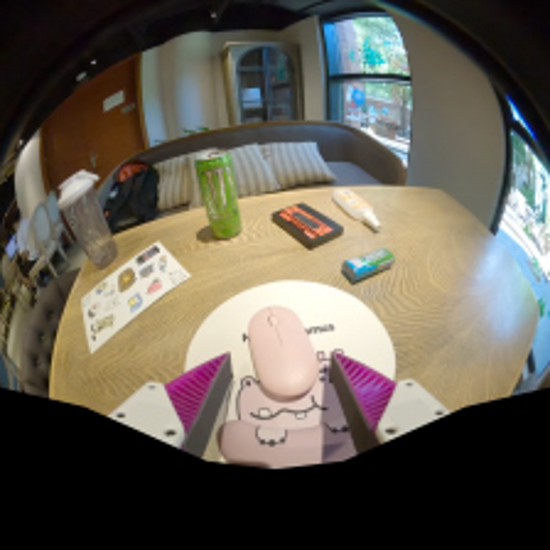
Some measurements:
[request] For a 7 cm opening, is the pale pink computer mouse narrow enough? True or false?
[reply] true
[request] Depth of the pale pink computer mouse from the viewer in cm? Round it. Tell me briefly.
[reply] About 19 cm from the camera.
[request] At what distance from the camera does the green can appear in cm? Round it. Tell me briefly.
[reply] Depth: 28 cm.
